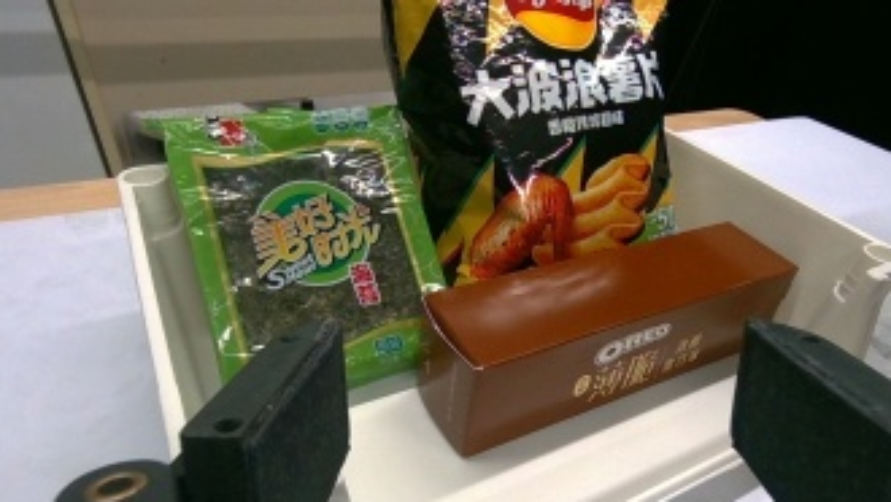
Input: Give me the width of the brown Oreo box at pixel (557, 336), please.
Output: 66 millimetres
